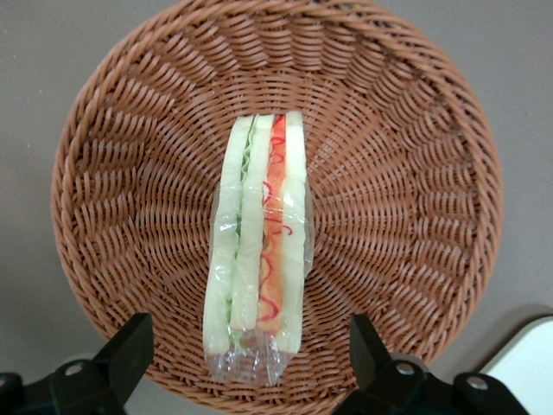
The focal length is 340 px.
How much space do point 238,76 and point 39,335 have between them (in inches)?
11.32

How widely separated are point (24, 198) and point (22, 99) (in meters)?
0.078

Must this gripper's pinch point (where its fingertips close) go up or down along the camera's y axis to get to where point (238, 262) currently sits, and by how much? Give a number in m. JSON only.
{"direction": "up", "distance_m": 0.027}

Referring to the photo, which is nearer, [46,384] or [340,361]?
[46,384]

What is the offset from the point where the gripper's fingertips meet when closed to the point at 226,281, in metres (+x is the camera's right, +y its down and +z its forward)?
(-0.013, -0.018, 0.001)

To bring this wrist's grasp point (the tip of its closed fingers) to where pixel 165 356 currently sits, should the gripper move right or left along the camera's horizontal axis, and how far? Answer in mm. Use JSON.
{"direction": "left", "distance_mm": 74}

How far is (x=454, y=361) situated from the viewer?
0.298 metres

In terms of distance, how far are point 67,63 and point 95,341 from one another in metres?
0.235

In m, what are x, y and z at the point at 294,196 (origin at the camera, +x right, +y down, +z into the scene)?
(0.008, -0.008, 0.182)

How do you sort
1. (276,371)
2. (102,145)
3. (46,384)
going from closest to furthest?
(46,384) < (276,371) < (102,145)

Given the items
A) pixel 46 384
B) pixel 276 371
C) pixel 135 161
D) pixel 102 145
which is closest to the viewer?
pixel 46 384

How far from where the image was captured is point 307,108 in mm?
241

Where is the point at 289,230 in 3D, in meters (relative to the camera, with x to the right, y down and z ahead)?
(0.005, 0.010, 0.175)

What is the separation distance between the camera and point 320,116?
243 millimetres

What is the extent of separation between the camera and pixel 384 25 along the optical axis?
192 millimetres

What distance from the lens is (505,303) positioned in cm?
28.5

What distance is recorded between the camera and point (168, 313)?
272 millimetres

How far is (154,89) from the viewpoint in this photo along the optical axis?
0.222 meters

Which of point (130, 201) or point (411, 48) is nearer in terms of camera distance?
point (411, 48)

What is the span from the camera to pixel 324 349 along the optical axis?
0.900 feet

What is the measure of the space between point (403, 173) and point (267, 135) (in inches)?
4.38

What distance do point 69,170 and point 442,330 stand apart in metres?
0.267

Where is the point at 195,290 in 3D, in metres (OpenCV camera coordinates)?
(-0.068, 0.065, 0.275)

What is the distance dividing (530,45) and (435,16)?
0.072 meters

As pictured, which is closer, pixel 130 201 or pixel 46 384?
pixel 46 384

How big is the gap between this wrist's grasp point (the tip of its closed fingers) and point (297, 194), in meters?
0.069

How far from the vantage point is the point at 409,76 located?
20.1 centimetres
